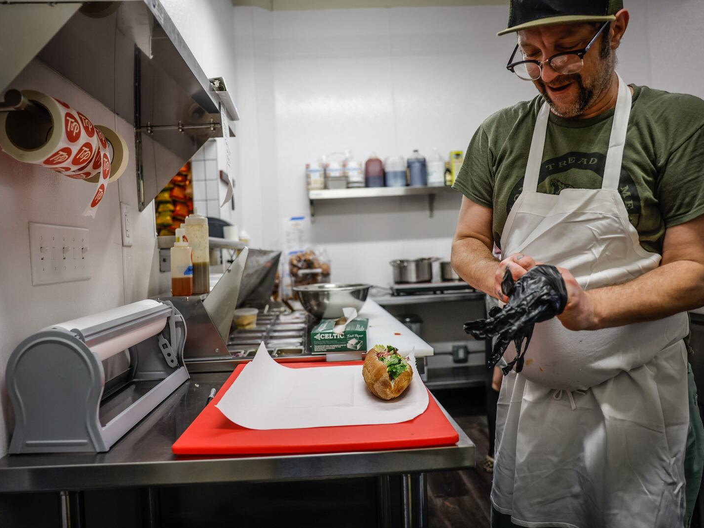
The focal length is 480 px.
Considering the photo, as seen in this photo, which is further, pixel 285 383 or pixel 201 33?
pixel 201 33

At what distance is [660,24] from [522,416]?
3.84 meters

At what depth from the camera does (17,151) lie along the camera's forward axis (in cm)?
80

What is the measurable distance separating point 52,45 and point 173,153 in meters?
0.69

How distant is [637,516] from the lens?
1080mm

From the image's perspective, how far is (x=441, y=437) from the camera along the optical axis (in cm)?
83

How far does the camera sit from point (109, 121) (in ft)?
4.34

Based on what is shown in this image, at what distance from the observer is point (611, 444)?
3.63 feet

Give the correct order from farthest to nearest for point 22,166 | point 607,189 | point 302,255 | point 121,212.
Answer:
point 302,255
point 121,212
point 607,189
point 22,166

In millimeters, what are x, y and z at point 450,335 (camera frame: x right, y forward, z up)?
(827, 4081, -598)

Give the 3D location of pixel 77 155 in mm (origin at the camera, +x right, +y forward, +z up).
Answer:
(-503, 869, 199)

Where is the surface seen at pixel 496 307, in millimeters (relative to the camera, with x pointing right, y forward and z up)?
(289, 974, -87)

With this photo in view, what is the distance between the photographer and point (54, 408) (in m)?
0.81

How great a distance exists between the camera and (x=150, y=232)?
5.41ft

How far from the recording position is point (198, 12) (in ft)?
8.10

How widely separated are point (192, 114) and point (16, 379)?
0.90 meters

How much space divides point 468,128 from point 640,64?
4.73 ft

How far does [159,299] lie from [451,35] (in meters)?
3.68

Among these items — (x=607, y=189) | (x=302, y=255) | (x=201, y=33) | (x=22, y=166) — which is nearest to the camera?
(x=22, y=166)

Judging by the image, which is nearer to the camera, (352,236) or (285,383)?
(285,383)

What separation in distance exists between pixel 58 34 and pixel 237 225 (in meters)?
2.76

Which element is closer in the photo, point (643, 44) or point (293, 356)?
point (293, 356)

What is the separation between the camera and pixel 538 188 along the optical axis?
3.96ft
